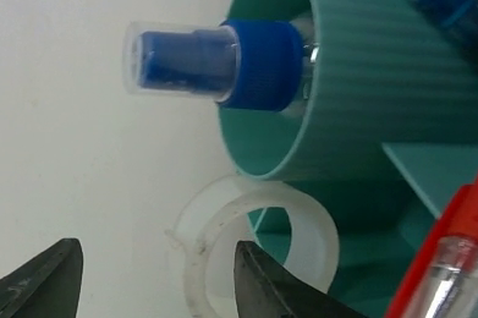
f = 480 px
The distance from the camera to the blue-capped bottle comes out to 113 mm.
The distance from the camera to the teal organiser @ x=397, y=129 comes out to 119 mm.
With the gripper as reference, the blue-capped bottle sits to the right.
